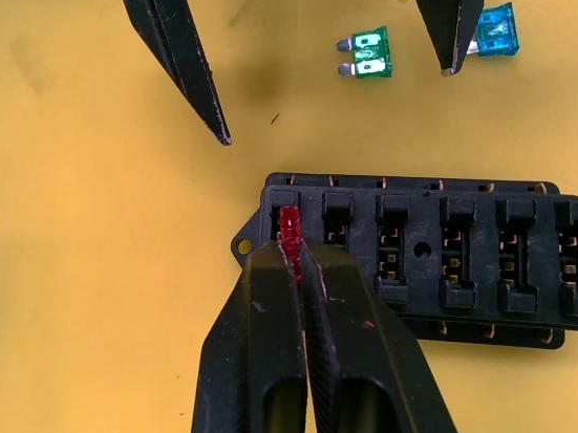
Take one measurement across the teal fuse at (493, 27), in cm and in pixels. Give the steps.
Real size ≈ 1.8 cm
Edges: (493, 7), (493, 56)
Size in the image = 56 − 7 = 49 px
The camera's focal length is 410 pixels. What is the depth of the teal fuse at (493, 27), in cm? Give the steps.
Distance = focal length × real size / size in the image = 410 × 1.8 / 49 = 15.1 cm
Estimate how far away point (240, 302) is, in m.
0.072
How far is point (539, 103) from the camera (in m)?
0.144
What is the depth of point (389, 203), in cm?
11.6
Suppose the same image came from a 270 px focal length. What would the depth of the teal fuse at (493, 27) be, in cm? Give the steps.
Distance = focal length × real size / size in the image = 270 × 1.8 / 49 = 9.9 cm
